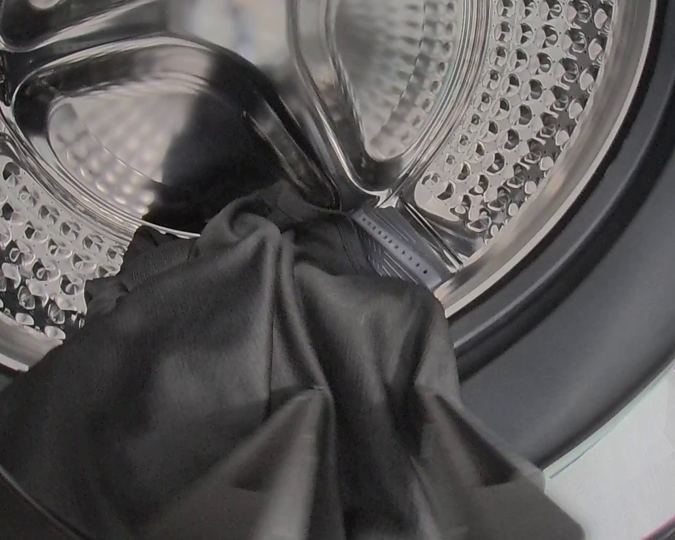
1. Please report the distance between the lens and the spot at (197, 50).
Roughly 16.3 cm
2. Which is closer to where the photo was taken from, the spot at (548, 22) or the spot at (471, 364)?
The spot at (471, 364)
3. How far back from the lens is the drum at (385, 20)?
Roughly 20.2 cm
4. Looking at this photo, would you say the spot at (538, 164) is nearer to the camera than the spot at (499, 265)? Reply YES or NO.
NO
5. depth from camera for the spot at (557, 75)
Roughly 15.7 cm
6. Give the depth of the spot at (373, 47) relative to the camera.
Roughly 21.7 cm
